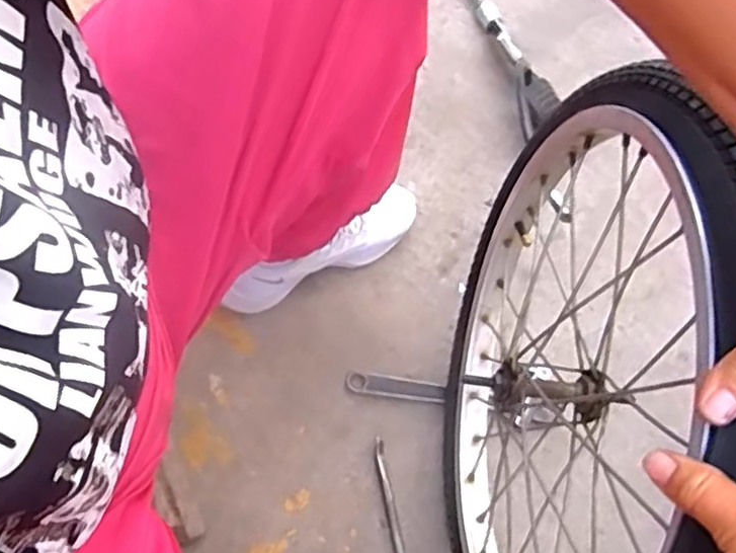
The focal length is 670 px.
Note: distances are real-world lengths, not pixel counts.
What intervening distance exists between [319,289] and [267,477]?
23.4cm

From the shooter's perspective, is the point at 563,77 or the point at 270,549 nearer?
the point at 270,549

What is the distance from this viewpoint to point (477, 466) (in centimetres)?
69.1

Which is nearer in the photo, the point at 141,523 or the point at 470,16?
the point at 141,523

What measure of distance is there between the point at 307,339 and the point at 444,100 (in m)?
0.414

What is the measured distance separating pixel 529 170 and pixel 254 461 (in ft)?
1.327

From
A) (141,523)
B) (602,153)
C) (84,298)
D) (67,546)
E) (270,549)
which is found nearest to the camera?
(84,298)

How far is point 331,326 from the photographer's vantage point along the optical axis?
0.787 meters

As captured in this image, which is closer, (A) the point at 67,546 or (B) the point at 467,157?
(A) the point at 67,546

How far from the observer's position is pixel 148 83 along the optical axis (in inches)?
16.23

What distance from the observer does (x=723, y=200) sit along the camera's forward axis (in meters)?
0.362

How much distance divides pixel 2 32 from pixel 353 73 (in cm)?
24.0

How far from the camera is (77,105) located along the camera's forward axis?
254 mm

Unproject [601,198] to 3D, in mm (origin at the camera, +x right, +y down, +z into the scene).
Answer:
(317, -104, 942)

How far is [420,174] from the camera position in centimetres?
90.7

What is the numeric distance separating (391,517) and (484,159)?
0.501 m

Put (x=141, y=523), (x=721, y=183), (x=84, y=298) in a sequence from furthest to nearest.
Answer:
(x=141, y=523), (x=721, y=183), (x=84, y=298)

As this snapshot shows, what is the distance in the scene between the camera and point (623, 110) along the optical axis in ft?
1.494

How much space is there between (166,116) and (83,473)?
0.831ft

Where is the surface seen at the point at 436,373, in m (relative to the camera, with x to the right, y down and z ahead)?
(0.079, 0.113, 0.773)

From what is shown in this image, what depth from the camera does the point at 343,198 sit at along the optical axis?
60.6 cm

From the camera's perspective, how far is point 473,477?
0.680 m

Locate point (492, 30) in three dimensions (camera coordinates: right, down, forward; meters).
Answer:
(0.180, -0.355, 1.026)
